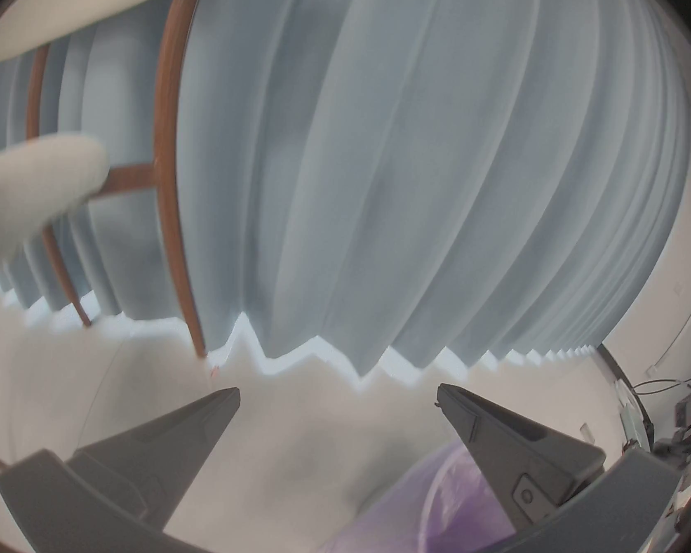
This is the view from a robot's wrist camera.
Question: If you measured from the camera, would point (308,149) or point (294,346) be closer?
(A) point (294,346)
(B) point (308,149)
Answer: B

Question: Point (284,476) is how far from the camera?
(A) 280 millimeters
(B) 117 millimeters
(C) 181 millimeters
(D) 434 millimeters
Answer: A

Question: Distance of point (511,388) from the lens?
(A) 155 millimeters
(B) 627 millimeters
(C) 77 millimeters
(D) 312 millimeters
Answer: B

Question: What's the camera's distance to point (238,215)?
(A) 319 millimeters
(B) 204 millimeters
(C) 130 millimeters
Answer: A

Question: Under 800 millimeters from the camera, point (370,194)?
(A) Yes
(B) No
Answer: A

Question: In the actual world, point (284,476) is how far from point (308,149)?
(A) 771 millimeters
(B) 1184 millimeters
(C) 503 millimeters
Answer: C

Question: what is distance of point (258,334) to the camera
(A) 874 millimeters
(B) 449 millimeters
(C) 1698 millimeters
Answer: B

